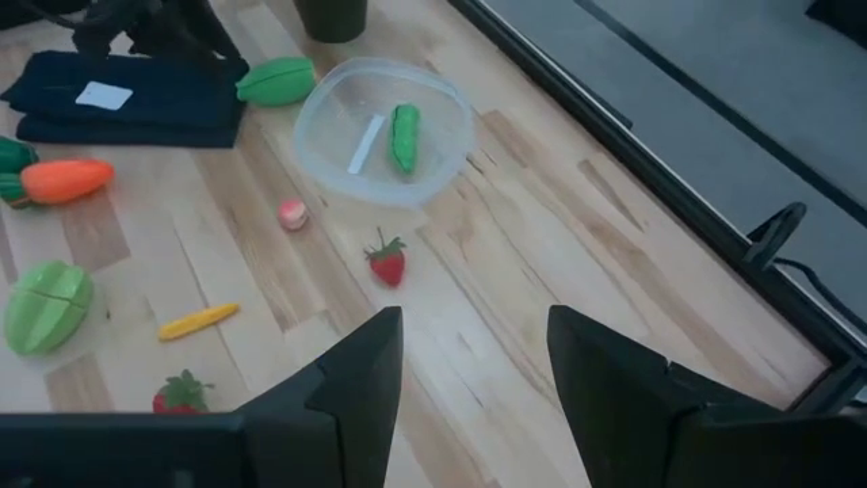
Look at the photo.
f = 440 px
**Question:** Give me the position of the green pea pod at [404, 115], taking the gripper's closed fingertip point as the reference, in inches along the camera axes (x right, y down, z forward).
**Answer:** (-1.7, -6.2, 14.3)

